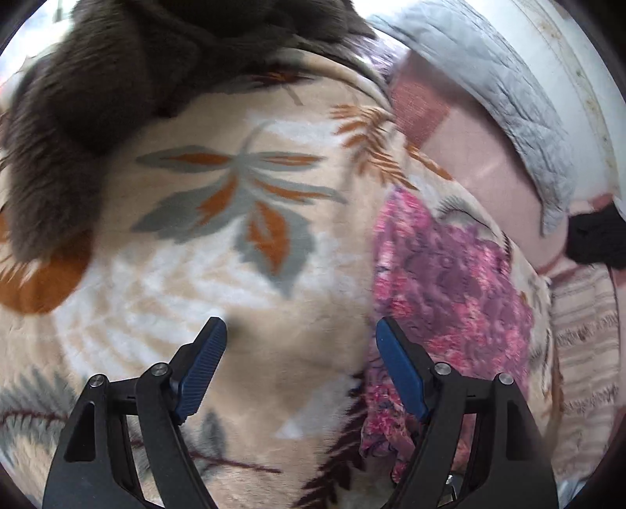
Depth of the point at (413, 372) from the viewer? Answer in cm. Roughly 7.1 cm from the viewpoint.
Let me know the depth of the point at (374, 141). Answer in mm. I'd say 269 mm.
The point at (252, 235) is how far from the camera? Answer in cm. Around 15.5 cm.
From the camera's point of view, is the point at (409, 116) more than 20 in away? No.
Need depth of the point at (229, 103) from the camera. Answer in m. Approximately 0.196 m.
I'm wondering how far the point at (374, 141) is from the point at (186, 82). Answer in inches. I get 8.9 in.
